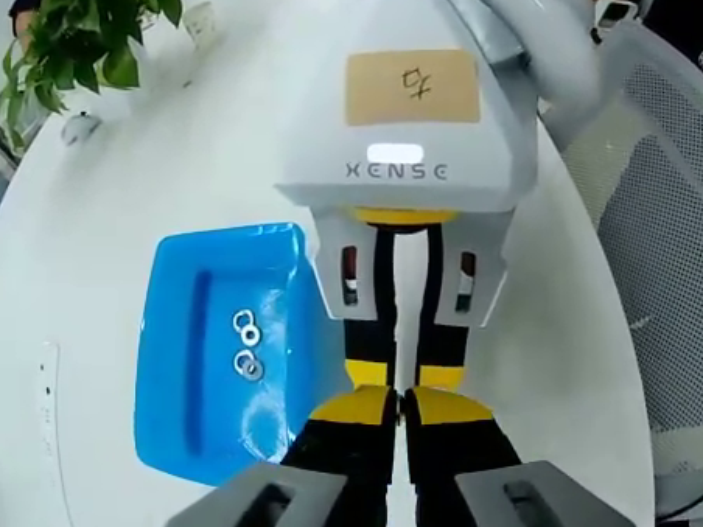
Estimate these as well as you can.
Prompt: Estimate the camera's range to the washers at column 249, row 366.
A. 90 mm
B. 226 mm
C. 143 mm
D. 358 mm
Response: B

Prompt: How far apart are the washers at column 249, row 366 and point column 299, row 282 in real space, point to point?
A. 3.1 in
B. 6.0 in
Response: A

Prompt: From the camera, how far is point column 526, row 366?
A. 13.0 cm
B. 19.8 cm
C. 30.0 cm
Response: B

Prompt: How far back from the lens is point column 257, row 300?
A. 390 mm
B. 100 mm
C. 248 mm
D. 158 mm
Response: C

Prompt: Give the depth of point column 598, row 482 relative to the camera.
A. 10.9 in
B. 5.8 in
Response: B

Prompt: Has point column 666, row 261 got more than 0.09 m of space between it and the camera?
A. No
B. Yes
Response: B

